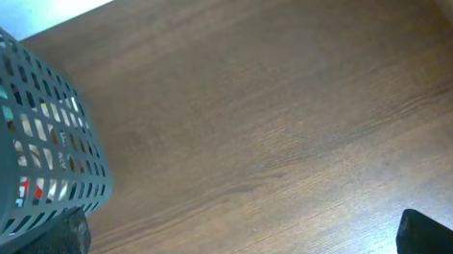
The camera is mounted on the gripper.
Please say if the basket at (51, 177) is on the left or right of the tool.
Left.
Along the line the hand is pointing, how far ahead of the fingertips does the basket at (51, 177) lie? In m, please. A rough figure will do.
0.16 metres.
